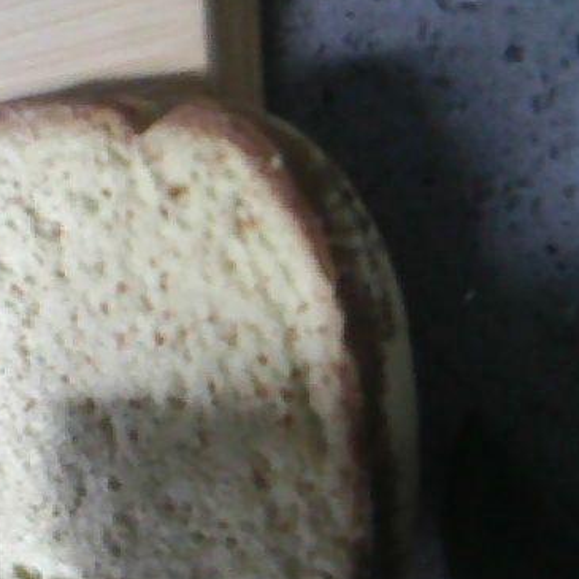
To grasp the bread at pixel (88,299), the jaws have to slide left.
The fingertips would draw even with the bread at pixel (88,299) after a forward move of 0.8 inches.
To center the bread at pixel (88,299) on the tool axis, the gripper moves 0.8 inches left and 1.0 inches up.
